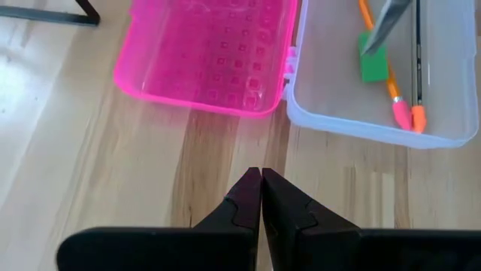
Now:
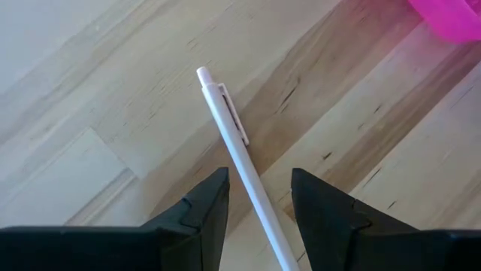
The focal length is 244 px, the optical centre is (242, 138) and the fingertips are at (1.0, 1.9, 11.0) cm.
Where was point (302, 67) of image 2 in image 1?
[187, 197]
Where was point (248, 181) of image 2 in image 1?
out of view
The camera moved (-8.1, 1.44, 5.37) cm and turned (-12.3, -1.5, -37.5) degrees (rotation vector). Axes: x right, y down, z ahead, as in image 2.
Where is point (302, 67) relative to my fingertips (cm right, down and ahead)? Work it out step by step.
Match in image 1: (187, 197)
Lens distortion: small
Corrected for the turn = (187, 197) rotated by (12.3, 1.5, 37.5) degrees = (186, 104)
Disparity in x = 186 - 302 = -116 px
Pixels from centre = 186 - 242 = -56 px
Depth = (focal length * move right - pixels from centre * move ahead) / disparity = (244 * (-8.1) - (-56) * 5.37) / (-116) = (-1976.4 - (-300.72)) / (-116) = -1675.68 / (-116) = 14.4 cm
Right of the camera = (x - centre x) * depth / focal length = (302 - 242) * 14.4 / 244 = 3.5 cm
Down from the camera = (y - centre y) * depth / focal length = (67 - 138) * 14.4 / 244 = -4.2 cm
Offset = (right, down, depth) - fingertips = (3.5, -4.2, 14.4) - (1.0, 1.9, 11.0) = (2.5, -6.1, 3.4) cm
If I closed now, would that point be between the fingertips? no
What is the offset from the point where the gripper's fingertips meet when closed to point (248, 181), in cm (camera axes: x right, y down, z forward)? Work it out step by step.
Match in image 1: out of view, so can't triangulate
Depth by eye ~ 13.7 cm
Right of the camera = (x - centre x) * depth / focal length = (248 - 242) * 13.7 / 244 = 0.3 cm
Down from the camera = (y - centre y) * depth / focal length = (181 - 138) * 13.7 / 244 = 2.4 cm
Offset = (right, down, depth) - fingertips = (0.3, 2.4, 13.7) - (1.0, 1.9, 11.0) = (-0.7, 0.5, 2.7) cm
If I closed now, would that point be between the fingertips? no
